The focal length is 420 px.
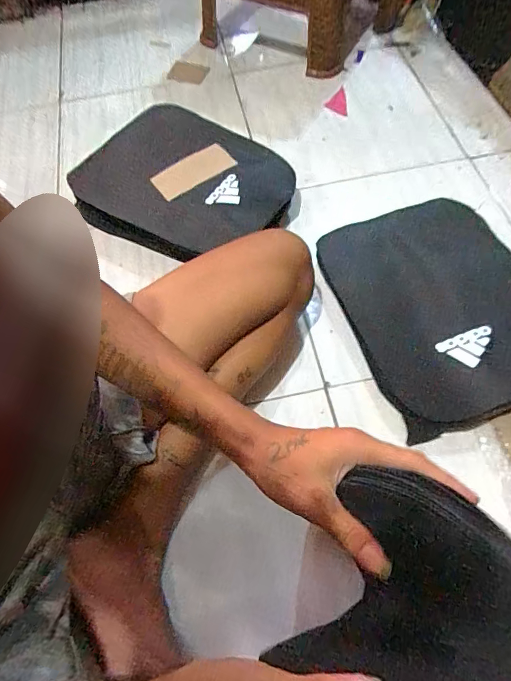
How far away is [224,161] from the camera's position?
0.761 metres

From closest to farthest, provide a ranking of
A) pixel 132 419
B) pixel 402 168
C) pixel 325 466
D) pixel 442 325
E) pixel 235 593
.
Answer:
pixel 325 466
pixel 132 419
pixel 235 593
pixel 442 325
pixel 402 168

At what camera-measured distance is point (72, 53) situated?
107.6cm

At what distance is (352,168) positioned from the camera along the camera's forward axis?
83.1 centimetres

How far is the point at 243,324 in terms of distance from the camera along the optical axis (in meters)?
0.549

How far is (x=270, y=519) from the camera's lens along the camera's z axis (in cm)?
57.0

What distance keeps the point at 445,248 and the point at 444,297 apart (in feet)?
0.285

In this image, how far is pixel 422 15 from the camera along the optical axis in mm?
938

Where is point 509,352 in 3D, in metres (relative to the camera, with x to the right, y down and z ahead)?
(0.356, 0.017, 0.591)

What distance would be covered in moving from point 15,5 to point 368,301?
1215 millimetres

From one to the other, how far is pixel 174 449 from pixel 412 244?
1.570 feet

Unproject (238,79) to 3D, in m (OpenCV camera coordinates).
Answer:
(-0.041, -0.621, 1.004)

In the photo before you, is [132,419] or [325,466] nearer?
[325,466]

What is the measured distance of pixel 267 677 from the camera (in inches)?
9.66

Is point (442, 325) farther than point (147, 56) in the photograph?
No

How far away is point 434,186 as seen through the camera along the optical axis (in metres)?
0.819

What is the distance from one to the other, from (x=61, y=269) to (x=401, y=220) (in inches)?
21.59

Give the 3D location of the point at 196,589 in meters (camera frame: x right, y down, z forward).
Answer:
(-0.075, 0.320, 0.544)

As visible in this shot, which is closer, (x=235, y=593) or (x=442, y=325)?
(x=235, y=593)

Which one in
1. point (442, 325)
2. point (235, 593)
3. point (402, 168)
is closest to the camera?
point (235, 593)

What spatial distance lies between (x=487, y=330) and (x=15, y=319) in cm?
59.0

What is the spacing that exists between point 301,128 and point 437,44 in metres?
0.381

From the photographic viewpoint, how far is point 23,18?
43.88 inches
